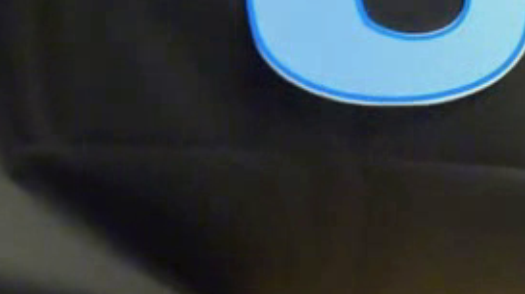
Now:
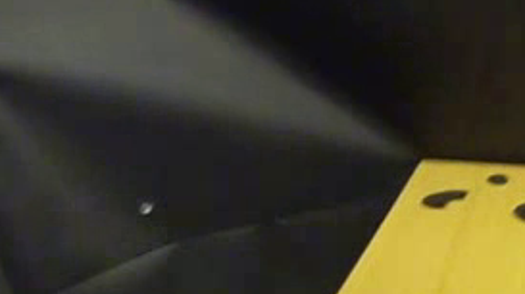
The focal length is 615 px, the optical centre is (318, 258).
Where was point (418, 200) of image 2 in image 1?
out of view
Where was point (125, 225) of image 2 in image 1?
out of view
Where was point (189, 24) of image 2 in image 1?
[42, 214]
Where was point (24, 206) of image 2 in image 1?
out of view
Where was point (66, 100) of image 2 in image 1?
out of view
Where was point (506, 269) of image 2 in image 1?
out of view
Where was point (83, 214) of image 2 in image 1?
out of view
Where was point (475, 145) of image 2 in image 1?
out of view
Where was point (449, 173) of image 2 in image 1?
out of view
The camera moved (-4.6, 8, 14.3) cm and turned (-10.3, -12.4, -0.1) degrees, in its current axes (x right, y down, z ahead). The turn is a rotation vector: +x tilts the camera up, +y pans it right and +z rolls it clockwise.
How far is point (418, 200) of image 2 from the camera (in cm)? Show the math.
Same point in image 1: out of view, so can't triangulate
Depth by eye ≈ 56.2 cm
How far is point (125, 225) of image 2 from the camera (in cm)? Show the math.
Same point in image 1: out of view, so can't triangulate
Depth by eye ≈ 60.5 cm
